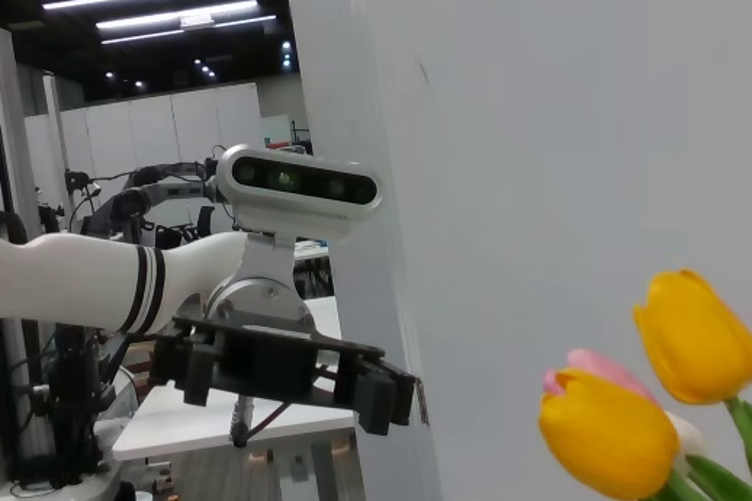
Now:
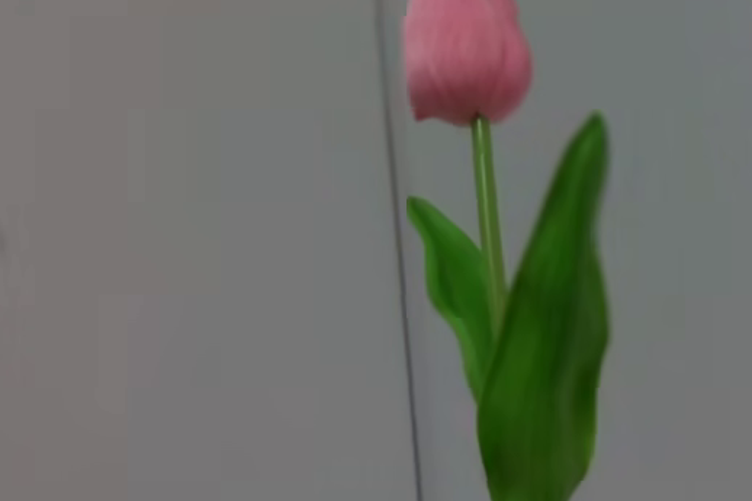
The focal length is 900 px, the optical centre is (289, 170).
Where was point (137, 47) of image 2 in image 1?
out of view
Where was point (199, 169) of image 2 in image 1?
out of view
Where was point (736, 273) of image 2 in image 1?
out of view
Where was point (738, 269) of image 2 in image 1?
out of view
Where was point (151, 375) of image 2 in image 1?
[565, 187]
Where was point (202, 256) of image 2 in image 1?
[603, 78]
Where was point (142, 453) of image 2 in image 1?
[563, 254]
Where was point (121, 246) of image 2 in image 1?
[528, 75]
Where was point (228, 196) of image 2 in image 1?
[624, 21]
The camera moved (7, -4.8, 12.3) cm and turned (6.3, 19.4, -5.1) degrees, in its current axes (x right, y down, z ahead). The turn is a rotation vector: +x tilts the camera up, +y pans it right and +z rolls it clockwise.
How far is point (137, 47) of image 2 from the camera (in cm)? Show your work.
In image 1: out of view, so can't triangulate
Estimated depth ≈ 73.3 cm
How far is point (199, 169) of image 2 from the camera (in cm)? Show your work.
In image 1: out of view, so can't triangulate
Estimated depth ≈ 75.0 cm
